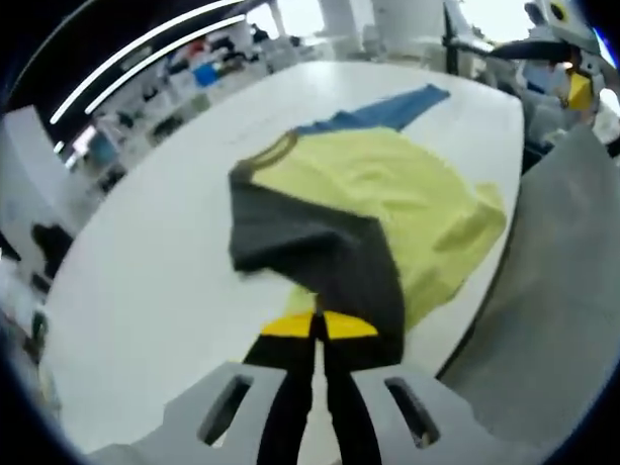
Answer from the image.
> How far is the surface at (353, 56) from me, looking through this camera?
280.9 centimeters
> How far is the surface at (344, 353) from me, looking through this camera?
7.1 centimeters
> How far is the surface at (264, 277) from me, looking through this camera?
24.3 centimeters
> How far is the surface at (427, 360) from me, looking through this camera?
14.7 centimeters
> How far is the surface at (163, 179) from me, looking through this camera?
50.4 centimeters
